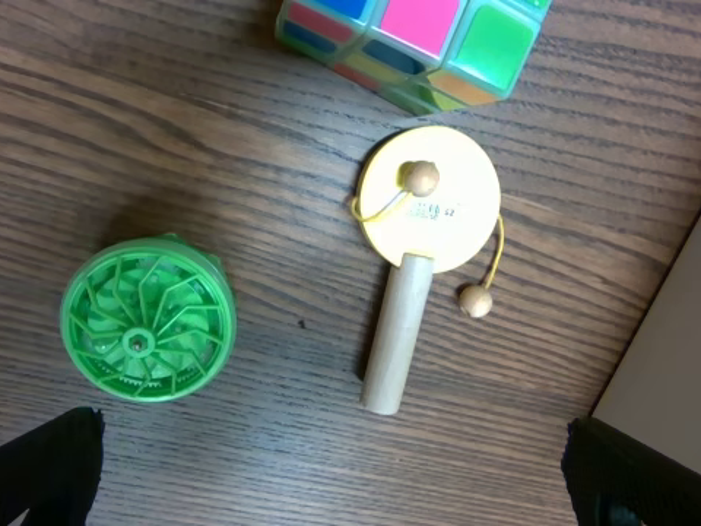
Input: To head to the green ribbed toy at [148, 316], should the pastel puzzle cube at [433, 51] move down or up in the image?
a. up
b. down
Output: b
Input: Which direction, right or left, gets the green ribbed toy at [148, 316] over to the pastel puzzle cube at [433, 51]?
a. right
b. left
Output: a
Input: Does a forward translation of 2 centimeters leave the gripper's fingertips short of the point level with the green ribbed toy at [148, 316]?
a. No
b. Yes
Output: b
